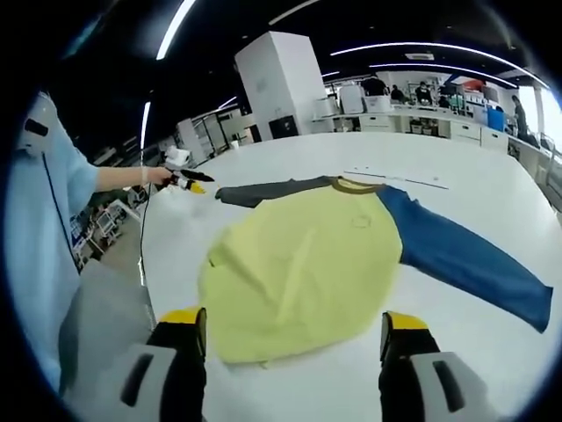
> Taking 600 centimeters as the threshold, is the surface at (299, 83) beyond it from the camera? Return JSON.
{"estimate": false}
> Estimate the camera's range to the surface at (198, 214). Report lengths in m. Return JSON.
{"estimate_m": 0.542}
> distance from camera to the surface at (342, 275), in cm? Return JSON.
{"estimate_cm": 22.4}
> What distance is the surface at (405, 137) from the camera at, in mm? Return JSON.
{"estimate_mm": 674}
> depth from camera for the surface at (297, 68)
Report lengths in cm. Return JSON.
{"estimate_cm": 218.8}
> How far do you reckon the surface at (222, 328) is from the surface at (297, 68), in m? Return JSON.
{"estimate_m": 3.322}
